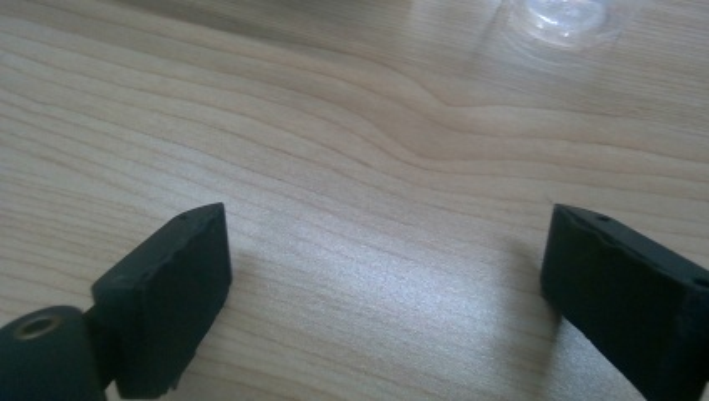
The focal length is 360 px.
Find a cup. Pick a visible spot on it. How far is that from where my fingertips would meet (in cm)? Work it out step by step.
Where the fingertips would meet: at (382, 221), depth: about 11.2 cm
Cup: at (572, 24), depth: about 14.7 cm
Forward = object depth - fingertip depth = 14.7 - 11.2 = 3.5 cm
Right of the fingertips: about 8.1 cm
Down from the fingertips: about -7.8 cm
Straight-line distance = sqrt(forward^2 + right^2 + down^2) = sqrt(3.5^2 + 8.1^2 + (-7.8)^2) = 11.8 cm
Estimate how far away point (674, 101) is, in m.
0.130
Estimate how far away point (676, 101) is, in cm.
13.0
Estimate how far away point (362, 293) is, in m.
0.099
